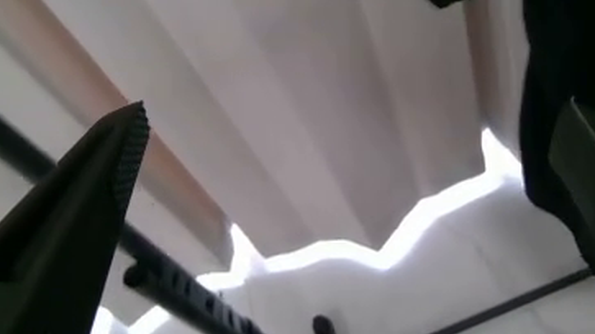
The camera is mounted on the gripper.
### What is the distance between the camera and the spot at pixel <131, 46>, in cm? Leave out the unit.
79.3

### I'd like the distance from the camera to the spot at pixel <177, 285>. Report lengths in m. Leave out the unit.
0.542

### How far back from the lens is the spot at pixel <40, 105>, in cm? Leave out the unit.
83.5

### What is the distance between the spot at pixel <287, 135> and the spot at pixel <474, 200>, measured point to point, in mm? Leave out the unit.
477

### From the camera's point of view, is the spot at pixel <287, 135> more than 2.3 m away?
no

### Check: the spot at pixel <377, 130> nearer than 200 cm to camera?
yes

